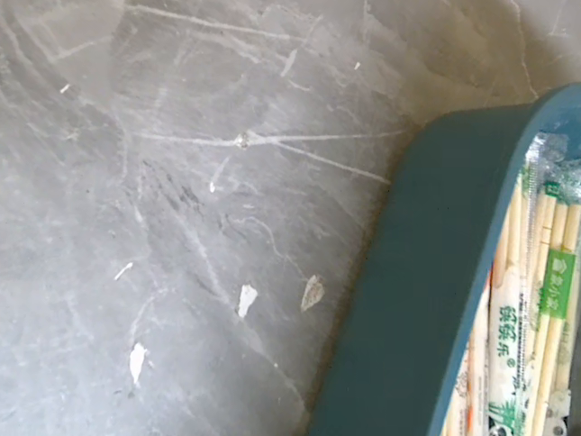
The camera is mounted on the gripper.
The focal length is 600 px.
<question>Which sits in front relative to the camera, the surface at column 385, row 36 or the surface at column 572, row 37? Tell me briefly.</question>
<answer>Going with the surface at column 385, row 36.</answer>
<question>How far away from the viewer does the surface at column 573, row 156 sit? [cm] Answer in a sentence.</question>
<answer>Its depth is about 26.8 cm.</answer>
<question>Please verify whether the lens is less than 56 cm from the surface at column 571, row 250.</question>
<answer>yes</answer>
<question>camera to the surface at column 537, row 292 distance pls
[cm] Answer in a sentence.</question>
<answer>I'd estimate 27.5 cm.</answer>
